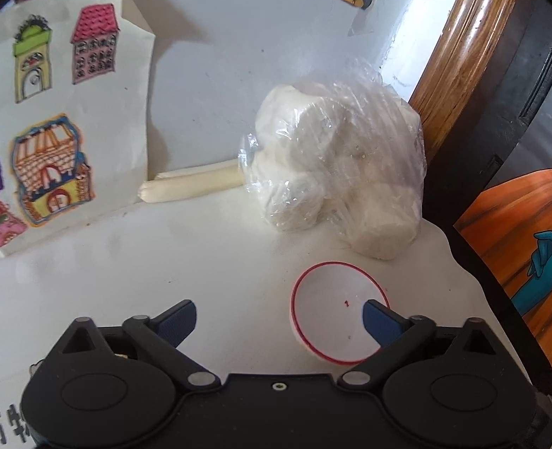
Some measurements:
Q: Along the viewing direction, how far away is the white tabletop at pixel (170, 264)? [mm] No need to be exact. Digits only.
A: 221
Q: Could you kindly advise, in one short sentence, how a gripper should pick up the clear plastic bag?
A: Grip the bag gently so the thin plastic doesn't tear and the contents aren't squashed.
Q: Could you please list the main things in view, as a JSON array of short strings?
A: ["white surface", "clear plastic bag with pale lumps inside", "cream-coloured stick-like piece", "round white item with a red rim", "paper with colourful house pictures", "black gripper", "orange picture with a teal figure"]
Q: Depth estimate for the cream-coloured roll at pixel (195, 182), please. [mm] No need to be exact. Digits only.
A: 267
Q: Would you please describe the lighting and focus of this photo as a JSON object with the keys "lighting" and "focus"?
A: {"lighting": "fairly bright, with soft shadows", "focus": "mostly clear"}
